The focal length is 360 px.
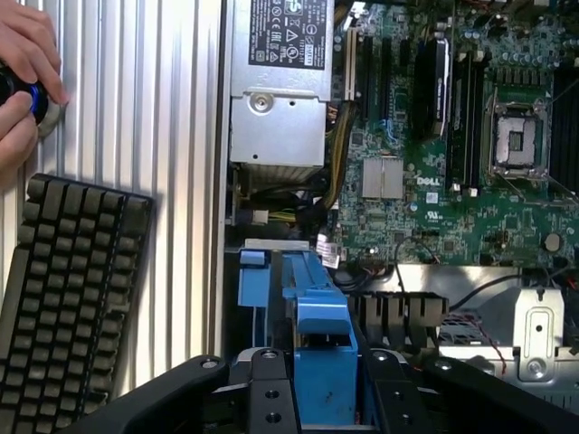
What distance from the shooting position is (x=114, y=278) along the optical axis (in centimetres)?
36.2

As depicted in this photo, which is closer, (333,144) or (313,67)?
(313,67)

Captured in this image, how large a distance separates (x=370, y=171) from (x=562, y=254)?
25.1 cm

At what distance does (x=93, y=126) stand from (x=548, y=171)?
518 millimetres

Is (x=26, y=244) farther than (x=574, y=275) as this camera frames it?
No

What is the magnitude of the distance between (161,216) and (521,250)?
1.361ft

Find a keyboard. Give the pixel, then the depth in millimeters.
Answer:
(73, 299), 360 millimeters

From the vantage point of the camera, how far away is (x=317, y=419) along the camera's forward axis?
113 mm

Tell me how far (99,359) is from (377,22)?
46.6 centimetres

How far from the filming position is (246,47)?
23.3 cm

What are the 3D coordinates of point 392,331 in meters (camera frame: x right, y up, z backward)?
(0.093, -0.099, -0.319)

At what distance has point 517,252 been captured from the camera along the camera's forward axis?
1.338 ft

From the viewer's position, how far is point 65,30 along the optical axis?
38.7 cm

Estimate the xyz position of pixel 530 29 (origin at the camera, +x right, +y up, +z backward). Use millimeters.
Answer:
(275, 219, -401)

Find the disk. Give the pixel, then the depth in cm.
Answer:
(317,312), 12.3 cm

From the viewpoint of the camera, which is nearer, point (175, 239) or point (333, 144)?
point (333, 144)

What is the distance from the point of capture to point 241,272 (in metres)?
0.246

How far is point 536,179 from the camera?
1.287 feet

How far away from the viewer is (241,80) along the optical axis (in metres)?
0.233
